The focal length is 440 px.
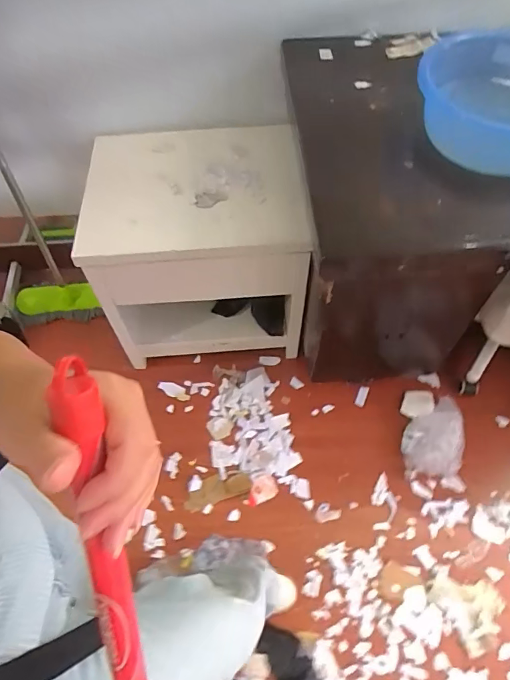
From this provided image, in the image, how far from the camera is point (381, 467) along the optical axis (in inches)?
50.44

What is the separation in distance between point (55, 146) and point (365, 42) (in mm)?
880

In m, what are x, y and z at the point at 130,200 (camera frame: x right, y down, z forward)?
(-0.305, -0.341, 1.080)

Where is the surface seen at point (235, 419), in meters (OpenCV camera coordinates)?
(-0.061, 0.246, 1.361)

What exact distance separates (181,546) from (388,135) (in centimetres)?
116.8

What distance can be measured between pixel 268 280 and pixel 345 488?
62.6cm

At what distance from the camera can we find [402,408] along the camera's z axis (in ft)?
4.469

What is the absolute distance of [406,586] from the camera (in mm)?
1120

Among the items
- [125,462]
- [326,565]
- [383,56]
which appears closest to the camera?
[125,462]

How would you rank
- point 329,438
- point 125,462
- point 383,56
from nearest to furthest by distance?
point 125,462 < point 383,56 < point 329,438

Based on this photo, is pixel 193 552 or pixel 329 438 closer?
pixel 193 552

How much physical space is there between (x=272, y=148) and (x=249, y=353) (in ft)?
2.082

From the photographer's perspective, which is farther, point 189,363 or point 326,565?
point 189,363

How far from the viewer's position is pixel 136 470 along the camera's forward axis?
21.1 cm

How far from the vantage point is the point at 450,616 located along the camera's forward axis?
1.076 meters

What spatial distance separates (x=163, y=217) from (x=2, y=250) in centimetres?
85.1

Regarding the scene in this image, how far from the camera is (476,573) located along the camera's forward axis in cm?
112.9

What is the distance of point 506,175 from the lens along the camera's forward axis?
800 mm

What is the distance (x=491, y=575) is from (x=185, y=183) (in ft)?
4.135

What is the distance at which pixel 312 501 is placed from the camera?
48.51 inches

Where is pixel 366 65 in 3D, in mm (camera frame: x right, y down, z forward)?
(260, -639, 1031)

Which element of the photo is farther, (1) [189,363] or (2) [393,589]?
(1) [189,363]

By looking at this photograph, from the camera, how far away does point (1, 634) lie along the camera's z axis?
359 mm
